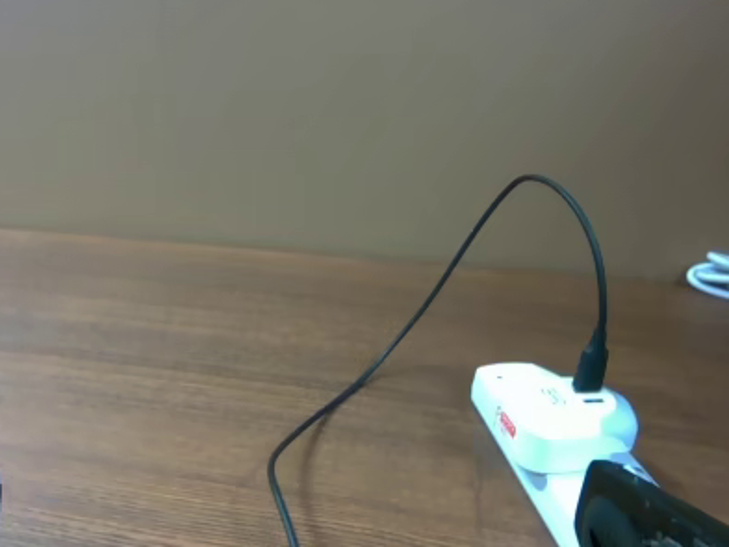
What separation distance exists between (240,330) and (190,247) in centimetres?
17.9

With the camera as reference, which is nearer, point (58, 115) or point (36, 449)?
point (36, 449)

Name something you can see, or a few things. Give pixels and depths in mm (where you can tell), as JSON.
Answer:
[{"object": "cable", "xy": [420, 312]}, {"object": "socket", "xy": [555, 421], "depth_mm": 325}]

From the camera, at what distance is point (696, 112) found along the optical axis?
0.58 metres

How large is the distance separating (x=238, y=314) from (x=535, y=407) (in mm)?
266

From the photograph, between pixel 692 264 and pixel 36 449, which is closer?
pixel 36 449

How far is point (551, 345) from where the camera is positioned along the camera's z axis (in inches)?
19.85

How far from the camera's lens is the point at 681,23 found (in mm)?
543

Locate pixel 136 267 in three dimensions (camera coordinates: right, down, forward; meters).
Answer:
(-0.225, -0.005, 0.569)

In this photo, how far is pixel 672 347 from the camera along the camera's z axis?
51.8 centimetres

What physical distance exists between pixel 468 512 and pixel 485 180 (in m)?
0.35

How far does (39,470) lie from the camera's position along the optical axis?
1.074 feet

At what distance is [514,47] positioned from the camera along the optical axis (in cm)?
55.2

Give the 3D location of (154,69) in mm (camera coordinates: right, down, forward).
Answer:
(-205, -199, 564)

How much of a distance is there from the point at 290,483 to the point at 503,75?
1.340 feet

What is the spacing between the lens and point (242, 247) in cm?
63.2

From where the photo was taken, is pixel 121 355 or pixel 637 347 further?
pixel 637 347

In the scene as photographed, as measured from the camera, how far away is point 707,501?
0.36 meters
